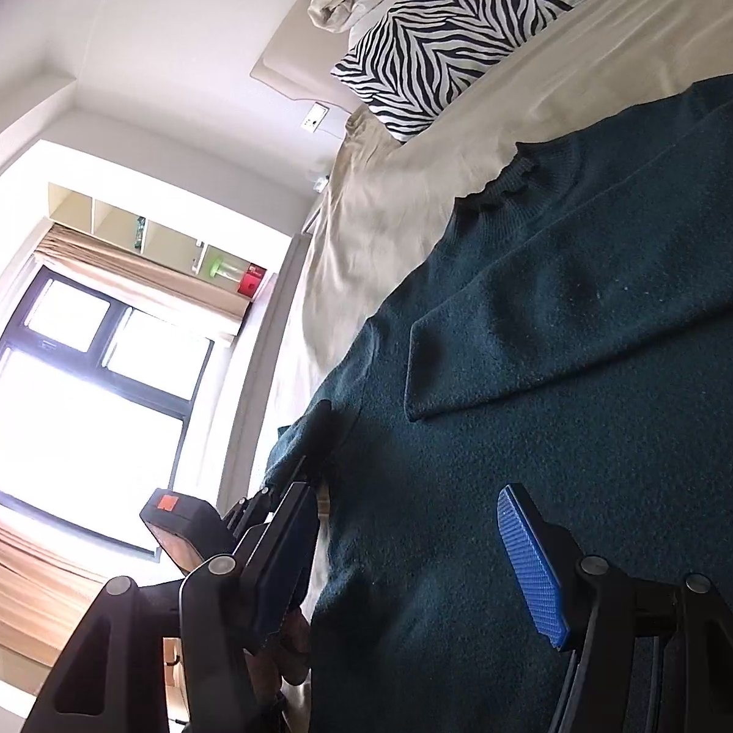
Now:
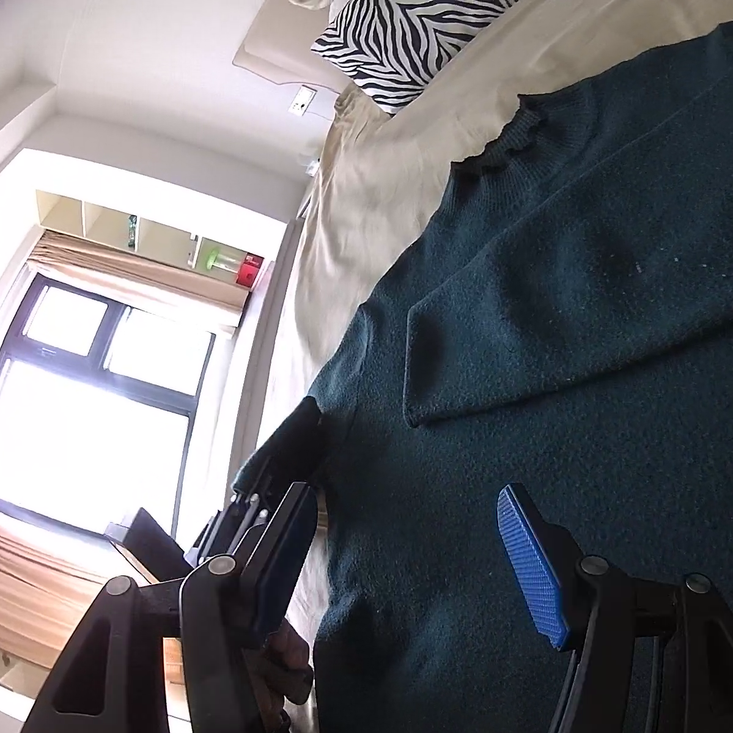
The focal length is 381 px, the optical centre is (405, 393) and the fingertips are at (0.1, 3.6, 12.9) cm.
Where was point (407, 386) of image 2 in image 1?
[408, 388]
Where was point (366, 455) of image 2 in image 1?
[368, 447]
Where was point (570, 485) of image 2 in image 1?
[538, 461]
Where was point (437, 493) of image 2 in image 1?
[430, 475]
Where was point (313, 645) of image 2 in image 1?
[311, 620]
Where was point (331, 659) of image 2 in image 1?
[326, 631]
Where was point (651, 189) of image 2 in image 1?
[614, 231]
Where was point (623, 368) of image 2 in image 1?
[579, 371]
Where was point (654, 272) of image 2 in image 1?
[608, 298]
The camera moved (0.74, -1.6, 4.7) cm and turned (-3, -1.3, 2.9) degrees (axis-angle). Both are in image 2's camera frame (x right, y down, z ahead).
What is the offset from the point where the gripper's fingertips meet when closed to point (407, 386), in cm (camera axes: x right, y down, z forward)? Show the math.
Same point in image 1: (408, 388)
Lens distortion: small
Without the rotation = (408, 388) rotated by (3, 1.3, -2.9) degrees = (416, 368)
Disparity in y = 368 − 386 = -18 px
Pixels from centre = 368 − 393 = -25 px
Depth = (focal length × move down − pixels from centre × move ahead) / disparity = (381 × (-1.6) − (-25) × 4.7) / (-18) = (-609.6 − (-117.5)) / (-18) = -492.1 / (-18) = 27.3 cm
Right of the camera = (x − centre x) × depth / focal length = (407 − 405) × 27.3 / 381 = 0.1 cm
Down from the camera = (y − centre y) × depth / focal length = (386 − 393) × 27.3 / 381 = -0.5 cm
From the fingertips = (right, down, depth) − fingertips = (0.1, -0.5, 27.3) − (0.1, 3.6, 12.9) = (0.0, -4.1, 14.4) cm
Between the fingers? no
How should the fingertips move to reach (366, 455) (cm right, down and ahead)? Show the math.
Same point in image 1: (368, 447)
Lens distortion: small
Without the rotation = (368, 447) rotated by (3, 1.3, -2.9) degrees = (379, 428)
Disparity in y = 428 − 455 = -27 px
Pixels from centre = 428 − 393 = 35 px
Depth = (focal length × move down − pixels from centre × move ahead) / disparity = (381 × (-1.6) − 35 × 4.7) / (-27) = (-609.6 − 164.5) / (-27) = -774.1 / (-27) = 28.7 cm
Right of the camera = (x − centre x) × depth / focal length = (366 − 405) × 28.7 / 381 = -2.9 cm
Down from the camera = (y − centre y) × depth / focal length = (455 − 393) × 28.7 / 381 = 4.7 cm
From the fingertips = (right, down, depth) − fingertips = (-2.9, 4.7, 28.7) − (0.1, 3.6, 12.9) = (-3.0, 1.1, 15.8) cm
Between the fingers? no
